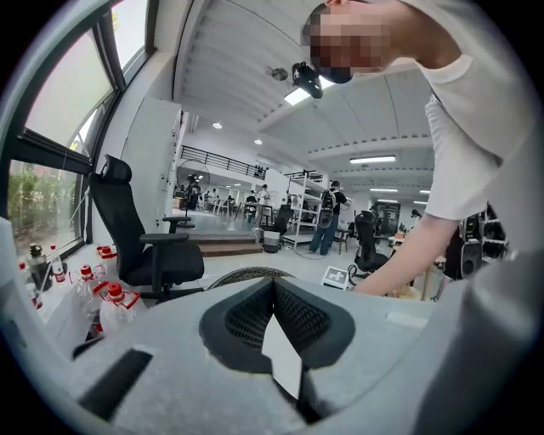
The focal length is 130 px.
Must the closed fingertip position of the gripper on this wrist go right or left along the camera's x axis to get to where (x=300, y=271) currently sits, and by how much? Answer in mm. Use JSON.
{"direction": "right", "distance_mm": 441}

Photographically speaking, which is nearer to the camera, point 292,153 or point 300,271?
point 300,271

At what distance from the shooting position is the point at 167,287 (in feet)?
2.48

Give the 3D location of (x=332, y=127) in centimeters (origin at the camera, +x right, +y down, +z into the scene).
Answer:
(132.8, -190.3, 235.1)

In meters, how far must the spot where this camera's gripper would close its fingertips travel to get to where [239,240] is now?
2.64

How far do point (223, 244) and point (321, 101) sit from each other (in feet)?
10.39

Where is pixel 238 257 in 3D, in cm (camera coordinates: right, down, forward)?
(-59.2, 75.0, 213.9)

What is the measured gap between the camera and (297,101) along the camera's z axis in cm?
147.3

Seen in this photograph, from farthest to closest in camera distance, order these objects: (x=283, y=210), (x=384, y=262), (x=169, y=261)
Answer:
(x=283, y=210)
(x=384, y=262)
(x=169, y=261)

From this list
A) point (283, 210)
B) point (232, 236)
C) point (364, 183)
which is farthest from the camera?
point (364, 183)

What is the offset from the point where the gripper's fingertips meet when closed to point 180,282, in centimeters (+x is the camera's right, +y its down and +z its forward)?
(-54.1, 34.5, 49.1)

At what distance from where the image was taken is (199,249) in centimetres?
99.7

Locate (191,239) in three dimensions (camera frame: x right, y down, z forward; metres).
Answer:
(-1.415, 0.439, 2.015)

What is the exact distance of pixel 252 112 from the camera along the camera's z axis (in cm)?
230.0

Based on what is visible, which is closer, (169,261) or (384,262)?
(169,261)

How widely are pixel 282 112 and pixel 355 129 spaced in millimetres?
1627

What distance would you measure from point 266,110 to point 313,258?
327.1 cm

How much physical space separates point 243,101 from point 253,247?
2924mm

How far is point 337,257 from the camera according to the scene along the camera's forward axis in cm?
288.6

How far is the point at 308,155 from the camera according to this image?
3.84 meters

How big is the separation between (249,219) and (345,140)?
3866 millimetres

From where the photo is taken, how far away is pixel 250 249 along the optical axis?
2394 mm

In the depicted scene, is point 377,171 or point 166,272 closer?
point 166,272

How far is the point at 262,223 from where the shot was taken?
383.0 cm

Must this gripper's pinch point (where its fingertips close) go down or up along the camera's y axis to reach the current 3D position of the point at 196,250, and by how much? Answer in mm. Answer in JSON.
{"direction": "down", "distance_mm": 247}

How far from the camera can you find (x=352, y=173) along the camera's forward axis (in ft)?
13.74

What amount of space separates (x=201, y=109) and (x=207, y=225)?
2.65 m
